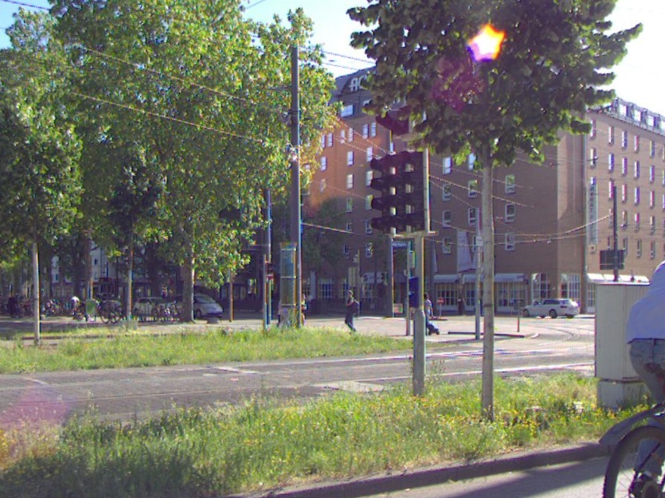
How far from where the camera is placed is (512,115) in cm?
863

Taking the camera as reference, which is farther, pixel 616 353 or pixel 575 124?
pixel 575 124

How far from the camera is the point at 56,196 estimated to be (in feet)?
59.8

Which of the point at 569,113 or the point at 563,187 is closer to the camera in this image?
the point at 569,113

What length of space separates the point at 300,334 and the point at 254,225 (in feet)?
69.3

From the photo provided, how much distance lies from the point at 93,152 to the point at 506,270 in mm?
52755

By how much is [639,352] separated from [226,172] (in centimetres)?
4298

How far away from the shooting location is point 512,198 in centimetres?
8057

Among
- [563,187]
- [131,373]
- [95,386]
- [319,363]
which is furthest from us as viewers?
[563,187]

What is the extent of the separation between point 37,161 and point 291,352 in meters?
7.94

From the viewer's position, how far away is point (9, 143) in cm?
1779

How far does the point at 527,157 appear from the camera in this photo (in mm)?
8144

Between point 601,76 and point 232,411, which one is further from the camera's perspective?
point 232,411

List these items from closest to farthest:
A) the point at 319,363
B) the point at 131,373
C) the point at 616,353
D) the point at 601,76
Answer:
the point at 616,353, the point at 601,76, the point at 131,373, the point at 319,363

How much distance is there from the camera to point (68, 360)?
51.5ft

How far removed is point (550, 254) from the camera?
7744cm

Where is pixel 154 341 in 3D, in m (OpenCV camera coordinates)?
(-4.84, 2.42, 20.87)

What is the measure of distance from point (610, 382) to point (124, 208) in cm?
2867

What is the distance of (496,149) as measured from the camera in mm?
8066

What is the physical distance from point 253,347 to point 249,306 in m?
45.3

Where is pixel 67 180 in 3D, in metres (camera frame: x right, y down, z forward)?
(-6.55, -1.63, 18.74)

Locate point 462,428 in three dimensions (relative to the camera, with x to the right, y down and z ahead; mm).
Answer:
(1079, 1463, 6820)

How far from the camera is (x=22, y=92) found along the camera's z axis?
18.7 metres
